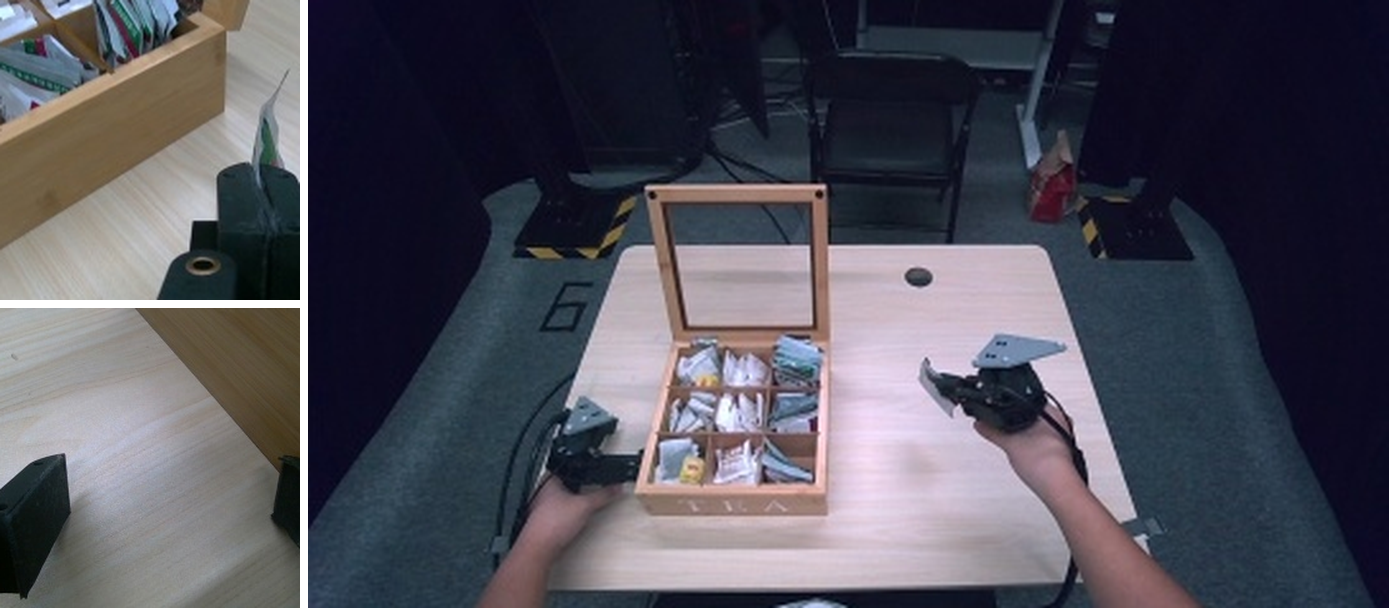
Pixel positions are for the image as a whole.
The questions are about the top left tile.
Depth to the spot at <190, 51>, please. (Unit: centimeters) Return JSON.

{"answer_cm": 26.5}

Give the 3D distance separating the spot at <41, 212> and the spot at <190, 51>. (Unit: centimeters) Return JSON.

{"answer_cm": 13.6}

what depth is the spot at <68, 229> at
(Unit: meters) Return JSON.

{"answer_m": 0.274}

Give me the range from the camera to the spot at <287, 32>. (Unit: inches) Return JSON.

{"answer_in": 15.4}

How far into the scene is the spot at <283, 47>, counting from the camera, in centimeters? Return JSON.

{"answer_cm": 37.7}

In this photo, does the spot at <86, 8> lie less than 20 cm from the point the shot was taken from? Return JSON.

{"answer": false}

